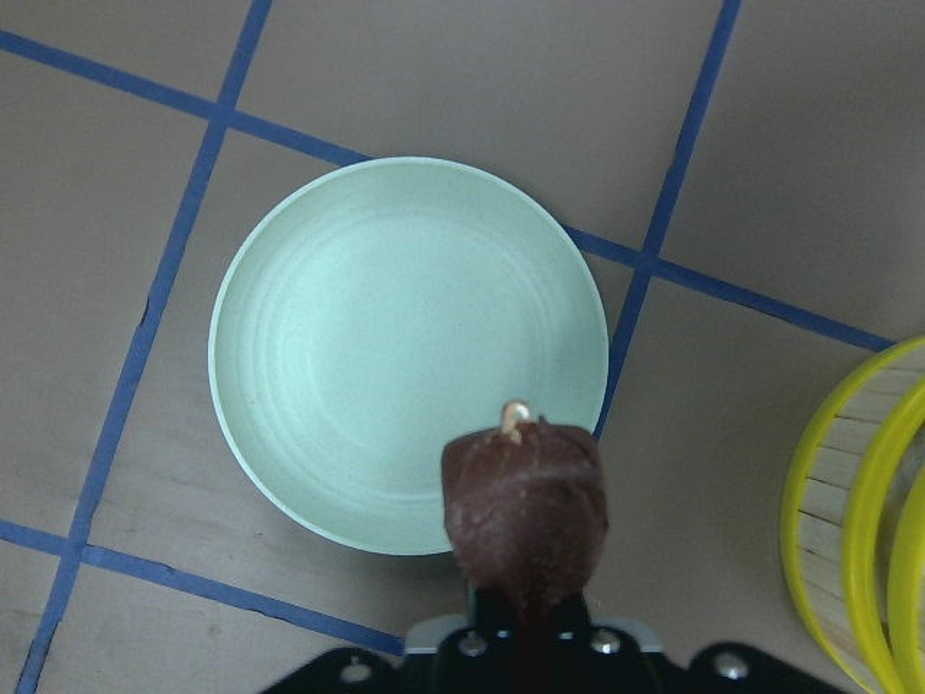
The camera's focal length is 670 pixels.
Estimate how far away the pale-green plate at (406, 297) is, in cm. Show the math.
True size ~ 19.8 cm
Edge pixels: (249, 474), (551, 217)
Size in pixels = sqrt((551 - 249)**2 + (474 - 217)**2) = 397 px
Distance from the camera = focal length * true size / size in pixels = 670 * 19.8 / 397 = 33.4 cm
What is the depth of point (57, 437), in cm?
34.7
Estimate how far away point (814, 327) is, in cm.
37.5
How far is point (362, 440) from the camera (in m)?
0.35
